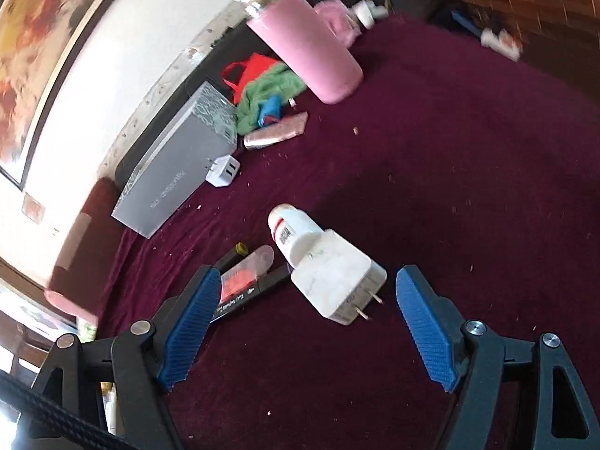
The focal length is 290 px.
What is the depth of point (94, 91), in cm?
130.7
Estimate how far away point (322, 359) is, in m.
0.159
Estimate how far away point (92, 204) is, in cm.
142.2
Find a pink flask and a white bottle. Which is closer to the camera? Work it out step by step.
Pink flask: pixel (283, 20), depth ≈ 24.9 cm
White bottle: pixel (294, 231), depth ≈ 19.5 cm
Compare the depths: 19.5 < 24.9
Closer to the camera: white bottle
